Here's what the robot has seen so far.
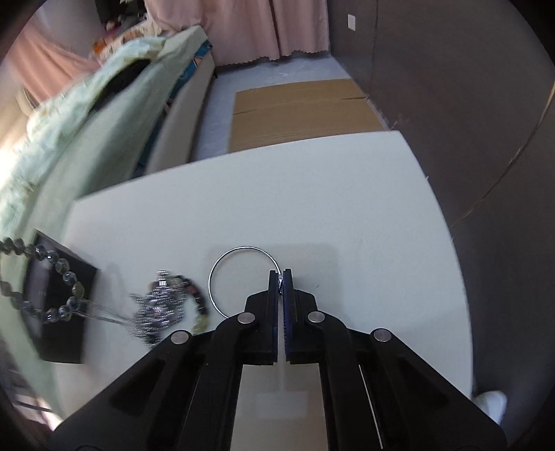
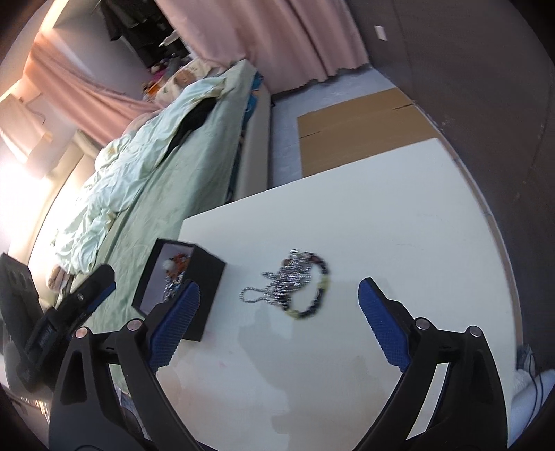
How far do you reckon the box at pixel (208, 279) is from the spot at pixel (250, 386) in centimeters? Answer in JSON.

{"answer_cm": 14.3}

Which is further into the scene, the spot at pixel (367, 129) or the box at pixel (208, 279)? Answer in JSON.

{"answer": "spot at pixel (367, 129)"}

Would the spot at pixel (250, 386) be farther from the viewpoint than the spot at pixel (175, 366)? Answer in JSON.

{"answer": false}

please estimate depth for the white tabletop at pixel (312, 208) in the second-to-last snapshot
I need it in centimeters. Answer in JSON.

{"answer_cm": 15.3}

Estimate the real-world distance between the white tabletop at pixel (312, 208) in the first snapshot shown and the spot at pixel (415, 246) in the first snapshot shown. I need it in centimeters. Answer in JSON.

{"answer_cm": 8.0}

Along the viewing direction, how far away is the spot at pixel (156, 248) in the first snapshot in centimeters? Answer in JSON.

{"answer_cm": 16.0}

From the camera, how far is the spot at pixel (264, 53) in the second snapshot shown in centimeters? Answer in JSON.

{"answer_cm": 115.1}

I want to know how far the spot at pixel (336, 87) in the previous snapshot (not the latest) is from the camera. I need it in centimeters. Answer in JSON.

{"answer_cm": 97.0}

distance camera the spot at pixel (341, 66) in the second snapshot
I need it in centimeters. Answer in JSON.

{"answer_cm": 121.9}

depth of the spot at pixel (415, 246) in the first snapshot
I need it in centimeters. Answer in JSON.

{"answer_cm": 12.5}

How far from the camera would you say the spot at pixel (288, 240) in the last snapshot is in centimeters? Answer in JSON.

{"answer_cm": 25.6}

